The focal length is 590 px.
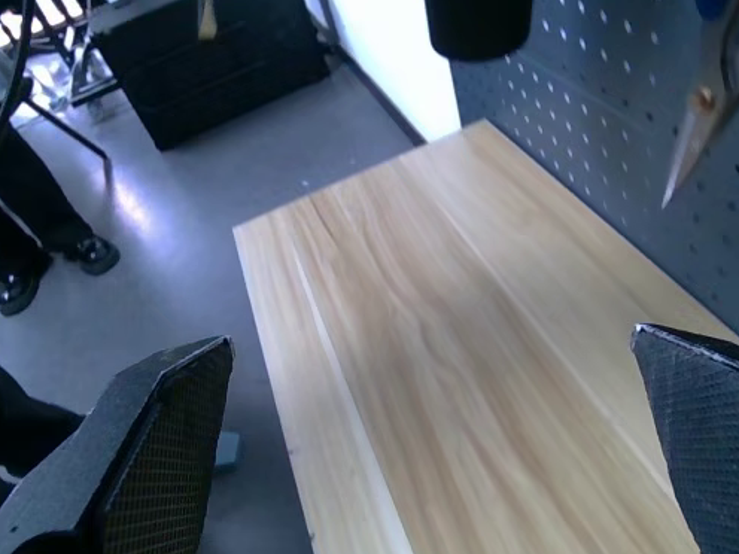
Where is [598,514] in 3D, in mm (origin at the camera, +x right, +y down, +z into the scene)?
(120, 124, 298)

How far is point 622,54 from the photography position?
14.32 inches

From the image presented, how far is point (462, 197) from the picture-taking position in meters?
0.536

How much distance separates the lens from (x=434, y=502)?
33.2 cm

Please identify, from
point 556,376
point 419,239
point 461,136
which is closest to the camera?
point 556,376

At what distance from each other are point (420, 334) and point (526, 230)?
131 millimetres

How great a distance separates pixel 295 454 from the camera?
0.388 meters

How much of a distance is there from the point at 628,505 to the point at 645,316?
13.3 centimetres

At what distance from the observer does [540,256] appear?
17.71 inches

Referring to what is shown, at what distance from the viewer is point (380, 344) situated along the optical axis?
43.3cm

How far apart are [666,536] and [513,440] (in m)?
0.095

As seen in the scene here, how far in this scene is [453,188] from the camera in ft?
1.811

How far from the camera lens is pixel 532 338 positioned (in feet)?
1.296

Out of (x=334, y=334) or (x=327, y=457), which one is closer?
(x=327, y=457)

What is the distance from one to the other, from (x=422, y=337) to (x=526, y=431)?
10.9cm

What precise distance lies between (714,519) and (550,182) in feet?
1.546

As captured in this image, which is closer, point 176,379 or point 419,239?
point 176,379

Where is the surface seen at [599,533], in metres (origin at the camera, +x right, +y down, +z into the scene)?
(0.118, 0.132, 0.291)

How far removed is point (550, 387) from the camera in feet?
1.187

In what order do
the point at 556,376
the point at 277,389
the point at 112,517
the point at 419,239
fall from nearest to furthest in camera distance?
the point at 112,517
the point at 556,376
the point at 277,389
the point at 419,239

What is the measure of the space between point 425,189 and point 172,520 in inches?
20.04

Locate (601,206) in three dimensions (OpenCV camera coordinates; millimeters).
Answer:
(186, -57, 469)

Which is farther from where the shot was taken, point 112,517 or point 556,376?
point 556,376
